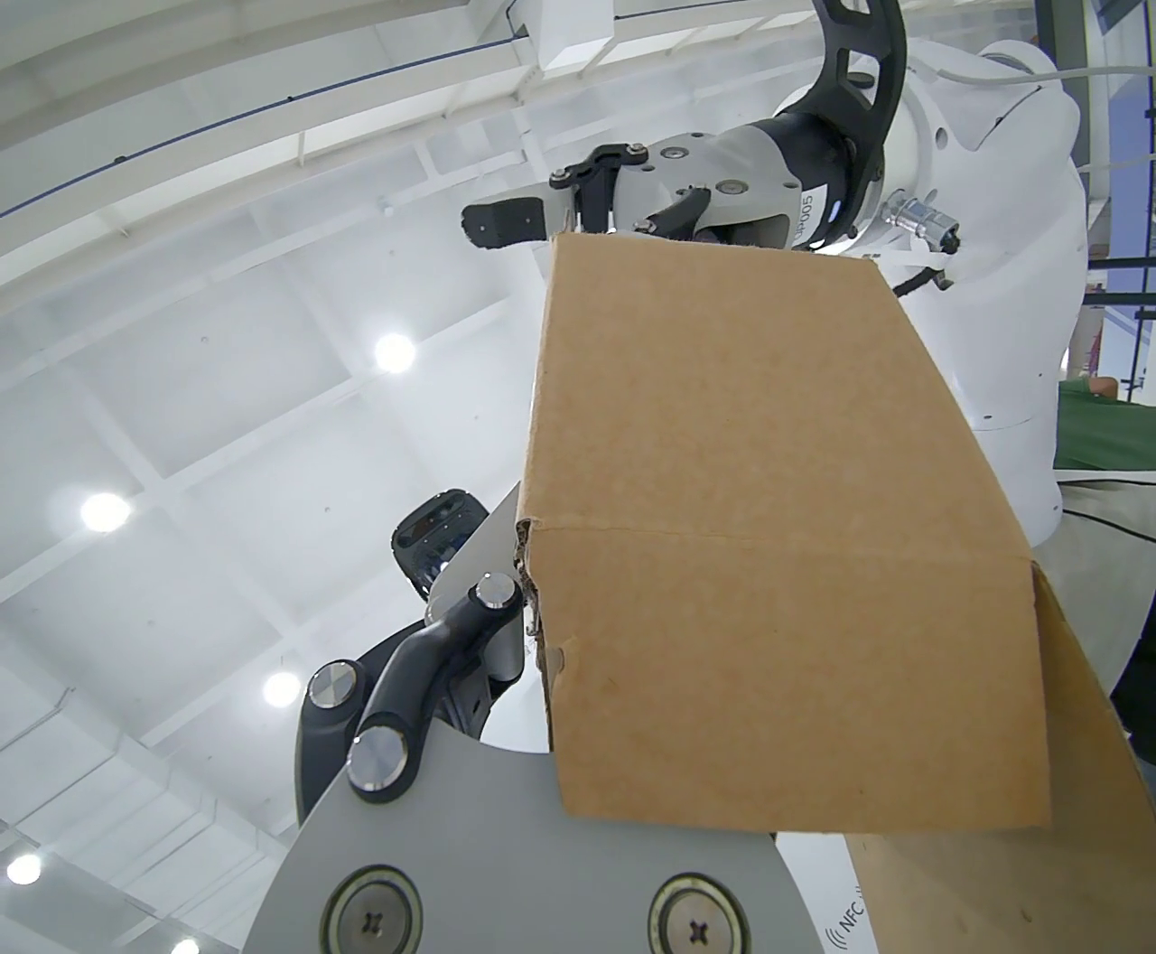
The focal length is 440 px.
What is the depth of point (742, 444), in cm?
6.5
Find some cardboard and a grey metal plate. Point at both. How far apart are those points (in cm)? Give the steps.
Cardboard: at (777, 557), depth: about 5.6 cm
Grey metal plate: at (503, 873), depth: about 5.0 cm
Gap across the image: about 5.0 cm
Depth gap = 5.6 - 5.0 = 0.6 cm
Total distance = sqrt(gap across the image^2 + depth gap^2) = sqrt(5.0^2 + 0.6^2) = 5.0 cm
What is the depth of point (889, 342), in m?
0.082
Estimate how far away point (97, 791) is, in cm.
306.5
